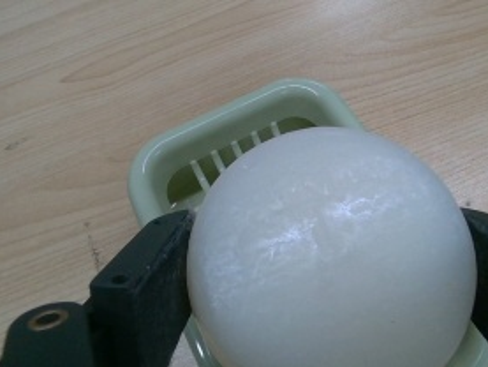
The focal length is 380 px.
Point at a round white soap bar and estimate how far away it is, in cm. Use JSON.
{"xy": [330, 260], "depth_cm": 7.1}
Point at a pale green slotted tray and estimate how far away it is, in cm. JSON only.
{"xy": [180, 163], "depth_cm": 14.5}
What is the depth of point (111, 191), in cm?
16.7
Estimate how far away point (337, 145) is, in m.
0.083
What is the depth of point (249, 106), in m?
0.145
